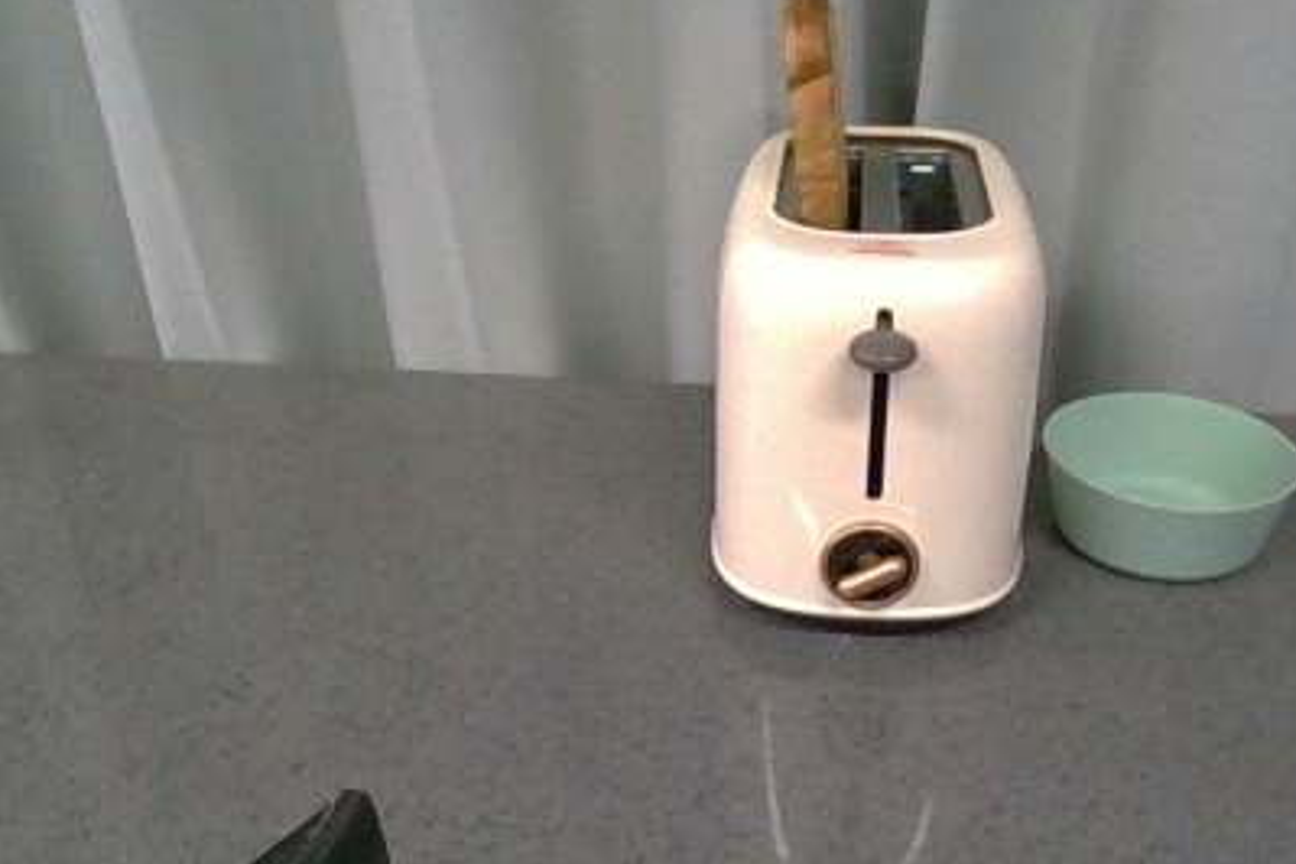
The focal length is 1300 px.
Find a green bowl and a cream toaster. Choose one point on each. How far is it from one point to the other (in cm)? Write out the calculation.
Green bowl: pixel (1161, 459), depth: about 66.7 cm
Cream toaster: pixel (881, 342), depth: about 45.9 cm
Offset in the image plane: about 16.2 cm
Depth offset = 66.7 - 45.9 = 20.8 cm
Distance = sqrt(offset in the image plane^2 + depth offset^2) = sqrt(16.2^2 + 20.8^2) = 26.4 cm
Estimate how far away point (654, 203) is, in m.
0.733
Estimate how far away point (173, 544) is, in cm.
61.5
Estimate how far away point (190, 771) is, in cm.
47.4
